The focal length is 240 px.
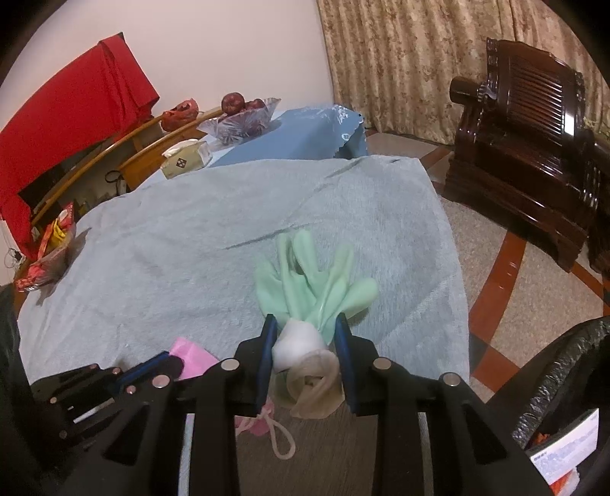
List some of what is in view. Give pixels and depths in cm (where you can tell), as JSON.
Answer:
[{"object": "mask", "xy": [191, 353], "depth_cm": 14.6}, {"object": "dark wooden armchair", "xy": [534, 153]}, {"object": "mint green rubber glove", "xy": [317, 282], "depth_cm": 14.0}, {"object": "snack bowl", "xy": [50, 248]}, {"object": "black trash bag", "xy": [561, 382]}]

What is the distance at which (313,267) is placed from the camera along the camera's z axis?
150 millimetres

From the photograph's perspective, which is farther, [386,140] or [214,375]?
[386,140]

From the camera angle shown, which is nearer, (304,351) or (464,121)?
(304,351)

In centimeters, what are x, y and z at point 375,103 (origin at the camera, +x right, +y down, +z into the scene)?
(64.0, -142.6, 171.2)

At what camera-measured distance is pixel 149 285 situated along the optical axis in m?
0.241

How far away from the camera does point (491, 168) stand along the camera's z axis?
0.720 m

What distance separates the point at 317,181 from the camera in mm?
304

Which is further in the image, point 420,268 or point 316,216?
point 316,216

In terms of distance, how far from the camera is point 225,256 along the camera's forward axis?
0.242 meters

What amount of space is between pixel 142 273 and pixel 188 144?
385 millimetres

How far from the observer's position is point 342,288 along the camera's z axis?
14.5cm

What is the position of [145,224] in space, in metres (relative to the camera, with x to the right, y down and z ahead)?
(-0.304, -0.069, 0.366)

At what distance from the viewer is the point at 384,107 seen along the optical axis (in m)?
1.689

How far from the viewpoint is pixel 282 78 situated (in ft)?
5.179

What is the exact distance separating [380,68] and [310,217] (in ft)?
6.790

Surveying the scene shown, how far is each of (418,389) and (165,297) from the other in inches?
9.67

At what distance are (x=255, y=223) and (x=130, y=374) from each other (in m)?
0.209
